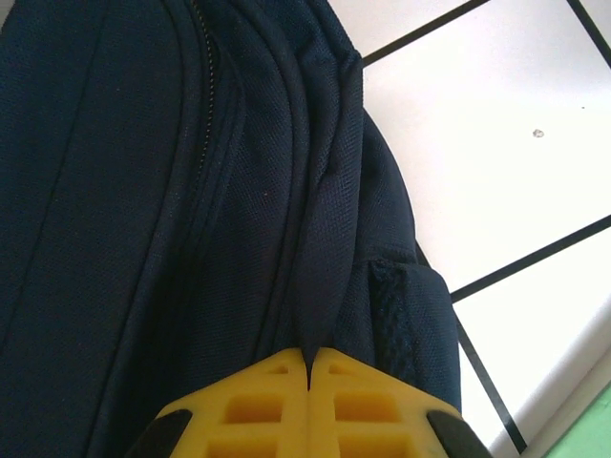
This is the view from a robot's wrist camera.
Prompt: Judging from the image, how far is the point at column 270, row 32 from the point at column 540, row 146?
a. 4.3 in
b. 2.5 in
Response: a

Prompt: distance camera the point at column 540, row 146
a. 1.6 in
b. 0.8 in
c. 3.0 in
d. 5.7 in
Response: d

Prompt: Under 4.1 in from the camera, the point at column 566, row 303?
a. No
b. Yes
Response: a

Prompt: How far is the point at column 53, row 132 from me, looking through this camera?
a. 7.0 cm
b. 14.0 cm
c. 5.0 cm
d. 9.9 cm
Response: d

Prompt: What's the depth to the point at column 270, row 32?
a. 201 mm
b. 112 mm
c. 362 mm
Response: b

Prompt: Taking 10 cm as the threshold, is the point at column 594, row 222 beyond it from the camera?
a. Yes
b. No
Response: a

